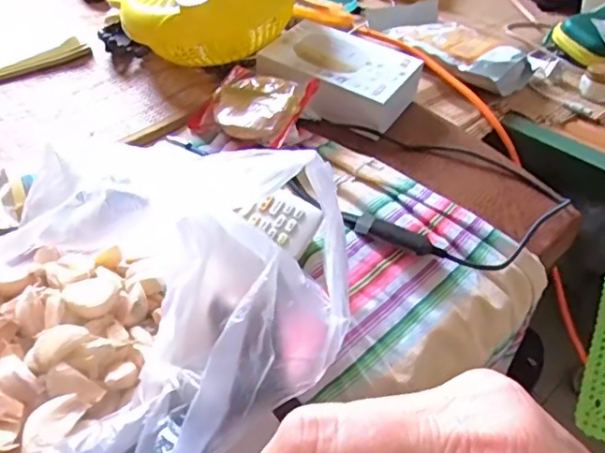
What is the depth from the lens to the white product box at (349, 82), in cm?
56.0
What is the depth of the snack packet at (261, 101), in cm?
51.7
